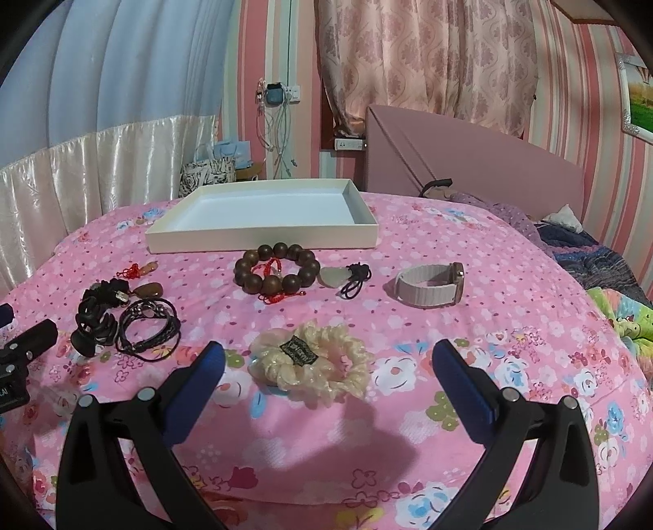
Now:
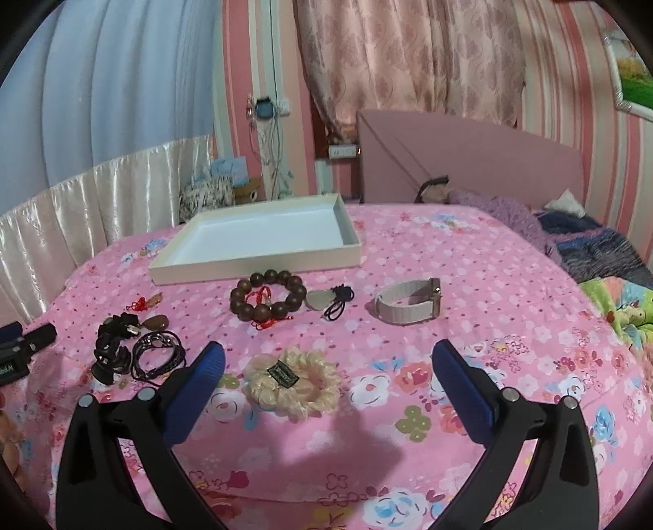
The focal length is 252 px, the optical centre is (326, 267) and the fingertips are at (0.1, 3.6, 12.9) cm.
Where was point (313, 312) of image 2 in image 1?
[327, 289]
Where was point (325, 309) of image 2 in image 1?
[341, 286]
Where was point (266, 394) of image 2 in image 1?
[286, 371]
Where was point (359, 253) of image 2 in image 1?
[376, 233]
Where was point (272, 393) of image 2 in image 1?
[293, 371]
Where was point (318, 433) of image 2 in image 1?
[342, 422]
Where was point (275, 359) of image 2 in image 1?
[289, 335]
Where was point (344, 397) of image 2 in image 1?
[367, 381]
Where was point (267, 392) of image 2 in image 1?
[288, 370]
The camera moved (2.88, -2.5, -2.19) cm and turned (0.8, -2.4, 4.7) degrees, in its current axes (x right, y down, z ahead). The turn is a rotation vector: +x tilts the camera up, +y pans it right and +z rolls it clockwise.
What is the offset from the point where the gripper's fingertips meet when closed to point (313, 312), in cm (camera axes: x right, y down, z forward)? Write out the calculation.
In image 1: (327, 289)
Lens distortion: small
Without the rotation = (327, 289) rotated by (-0.8, 2.4, -4.7) degrees = (340, 292)
Disparity in x = 340 - 313 = 27 px
Pixels from centre = 340 - 326 = 14 px
Depth = (focal length * move right - pixels from centre * move ahead) / disparity = (252 * 2.88 - 14 * (-2.19)) / 27 = (725.76 - (-30.66)) / 27 = 756.42 / 27 = 28.0 cm
Right of the camera = (x - centre x) * depth / focal length = (313 - 326) * 28.0 / 252 = -1.4 cm
Down from the camera = (y - centre y) * depth / focal length = (312 - 267) * 28.0 / 252 = 5.0 cm
From the fingertips = (right, down, depth) - fingertips = (-1.4, 5.0, 28.0) - (0.1, 3.6, 12.9) = (-1.5, 1.4, 15.1) cm
Between the fingers? no
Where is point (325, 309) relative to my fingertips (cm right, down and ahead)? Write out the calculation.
In image 1: (341, 286)
Lens distortion: small
Without the rotation = (341, 286) rotated by (-0.8, 2.4, -4.7) degrees = (353, 288)
Disparity in x = 353 - 325 = 28 px
Pixels from centre = 353 - 326 = 27 px
Depth = (focal length * move right - pixels from centre * move ahead) / disparity = (252 * 2.88 - 27 * (-2.19)) / 28 = (725.76 - (-59.13)) / 28 = 784.89 / 28 = 28.0 cm
Right of the camera = (x - centre x) * depth / focal length = (325 - 326) * 28.0 / 252 = -0.1 cm
Down from the camera = (y - centre y) * depth / focal length = (309 - 267) * 28.0 / 252 = 4.7 cm
From the fingertips = (right, down, depth) - fingertips = (-0.1, 4.7, 28.0) - (0.1, 3.6, 12.9) = (-0.2, 1.1, 15.1) cm
Between the fingers? no
